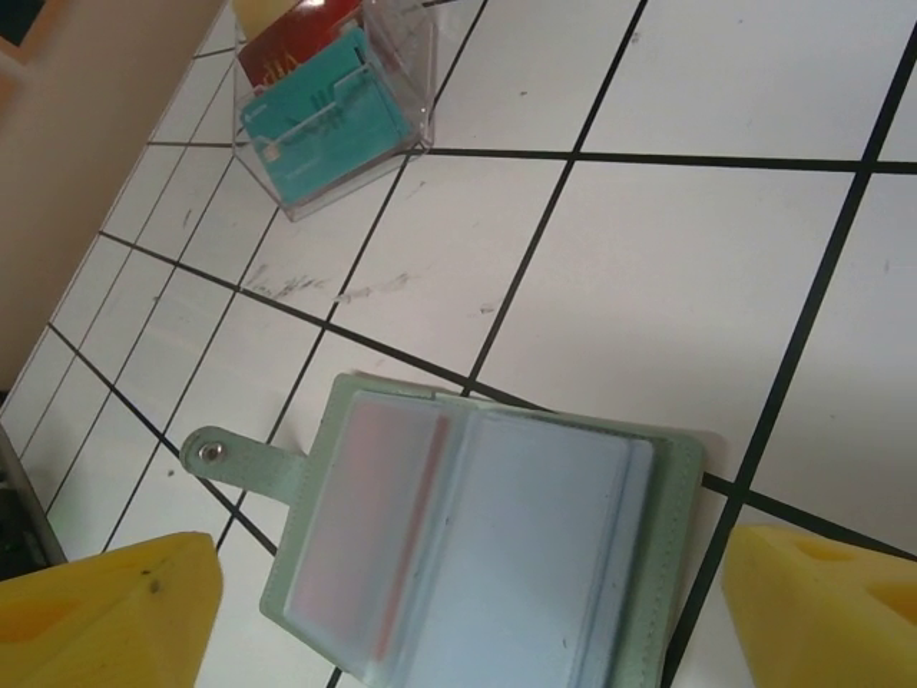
[request] Give the pixel coordinates of any holder.
[reply] (337, 101)
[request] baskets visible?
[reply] No.
